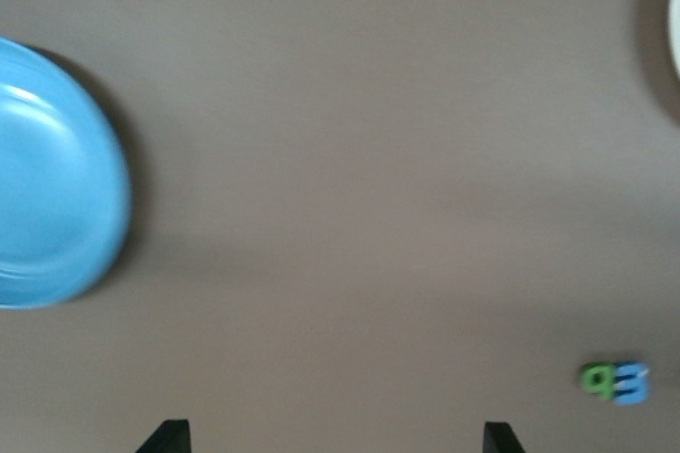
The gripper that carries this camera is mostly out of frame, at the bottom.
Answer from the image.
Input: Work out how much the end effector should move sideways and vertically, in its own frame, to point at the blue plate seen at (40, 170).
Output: It's 239 millimetres to the left and 113 millimetres up in the gripper's frame.
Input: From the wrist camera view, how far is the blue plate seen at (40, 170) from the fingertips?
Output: Estimated at 343 millimetres.
